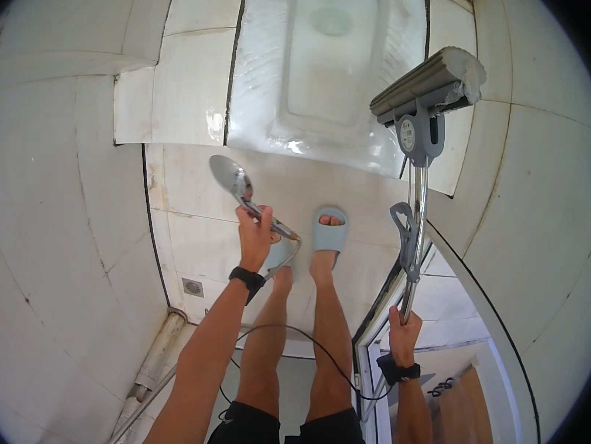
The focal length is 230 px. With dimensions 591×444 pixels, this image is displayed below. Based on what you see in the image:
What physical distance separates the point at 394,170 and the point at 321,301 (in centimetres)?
39.8

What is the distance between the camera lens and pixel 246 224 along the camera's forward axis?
1.443 feet

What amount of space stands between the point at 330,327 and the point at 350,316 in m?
0.434

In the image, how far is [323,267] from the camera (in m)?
0.689

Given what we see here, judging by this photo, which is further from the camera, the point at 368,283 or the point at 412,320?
the point at 368,283

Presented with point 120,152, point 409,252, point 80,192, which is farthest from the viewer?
point 120,152

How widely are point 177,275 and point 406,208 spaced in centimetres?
91.5

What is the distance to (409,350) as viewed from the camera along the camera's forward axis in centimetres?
35.2

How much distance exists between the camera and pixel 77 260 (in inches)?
14.97

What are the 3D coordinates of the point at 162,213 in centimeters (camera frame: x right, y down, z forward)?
(-48.0, -3.3, 72.4)

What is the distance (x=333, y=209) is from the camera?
690mm

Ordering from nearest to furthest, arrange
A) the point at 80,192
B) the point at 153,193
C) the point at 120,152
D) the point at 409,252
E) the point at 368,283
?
the point at 409,252
the point at 80,192
the point at 120,152
the point at 153,193
the point at 368,283

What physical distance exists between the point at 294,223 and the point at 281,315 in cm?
29.2

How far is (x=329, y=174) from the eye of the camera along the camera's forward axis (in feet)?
2.126

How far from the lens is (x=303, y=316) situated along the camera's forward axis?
35.97 inches

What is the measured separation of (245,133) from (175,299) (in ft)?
2.847

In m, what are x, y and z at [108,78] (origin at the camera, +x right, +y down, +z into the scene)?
(-0.493, -0.397, 0.359)

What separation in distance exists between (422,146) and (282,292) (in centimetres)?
58.0

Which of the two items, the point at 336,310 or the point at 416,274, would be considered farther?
the point at 336,310

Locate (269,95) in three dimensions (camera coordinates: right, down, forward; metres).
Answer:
(-0.052, -0.274, 0.437)

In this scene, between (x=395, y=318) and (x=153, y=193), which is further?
(x=153, y=193)

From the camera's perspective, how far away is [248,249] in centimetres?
42.8

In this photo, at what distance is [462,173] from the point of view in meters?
0.471
